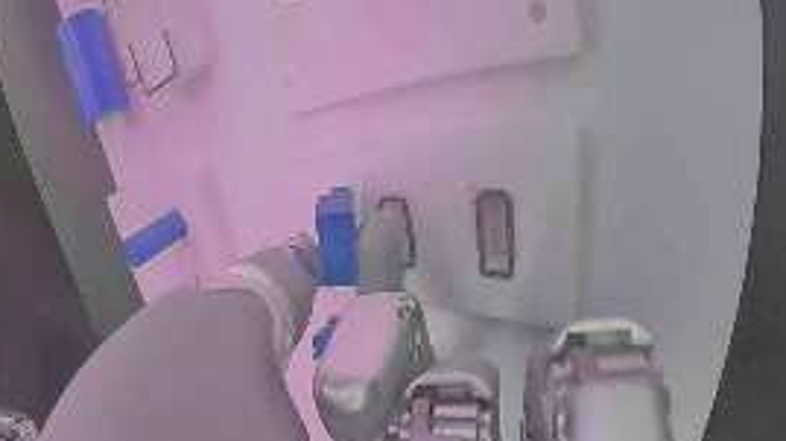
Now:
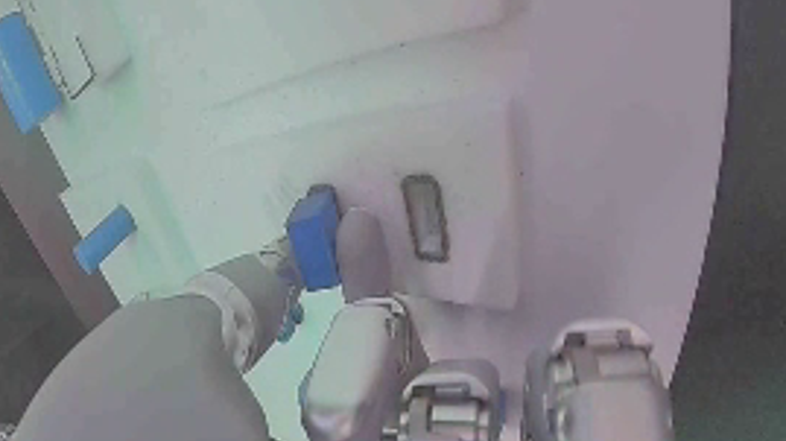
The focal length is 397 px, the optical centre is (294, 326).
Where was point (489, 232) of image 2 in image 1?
[553, 250]
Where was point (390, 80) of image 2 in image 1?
[471, 104]
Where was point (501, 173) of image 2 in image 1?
[568, 193]
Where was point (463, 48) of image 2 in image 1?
[540, 80]
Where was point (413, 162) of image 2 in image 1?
[489, 178]
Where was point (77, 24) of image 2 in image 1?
[167, 18]
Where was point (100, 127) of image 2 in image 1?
[165, 130]
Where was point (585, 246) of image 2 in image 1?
[638, 271]
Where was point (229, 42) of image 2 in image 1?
[322, 52]
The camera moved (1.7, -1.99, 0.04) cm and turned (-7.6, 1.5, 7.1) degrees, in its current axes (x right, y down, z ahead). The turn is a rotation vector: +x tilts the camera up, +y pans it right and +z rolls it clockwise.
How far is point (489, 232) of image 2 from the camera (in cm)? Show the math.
Same point in image 1: (553, 250)
Lens distortion: too large to triangulate
Estimated depth ~ 10.0 cm
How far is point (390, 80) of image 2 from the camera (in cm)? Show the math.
Same point in image 1: (471, 104)
Lens distortion: too large to triangulate
Estimated depth ~ 10.0 cm
